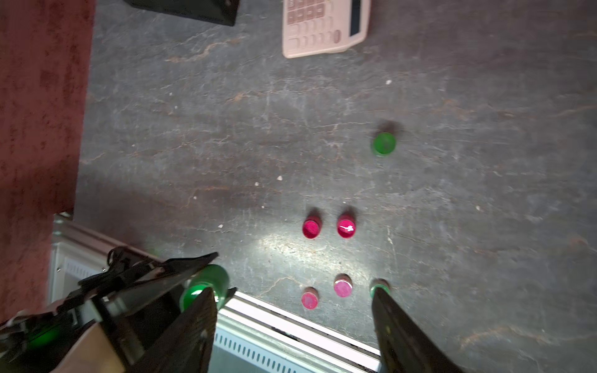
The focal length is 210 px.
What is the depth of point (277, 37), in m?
0.38
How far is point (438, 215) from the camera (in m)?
0.34
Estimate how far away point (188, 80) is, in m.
0.43
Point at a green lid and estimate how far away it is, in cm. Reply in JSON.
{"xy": [384, 143], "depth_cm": 32.1}
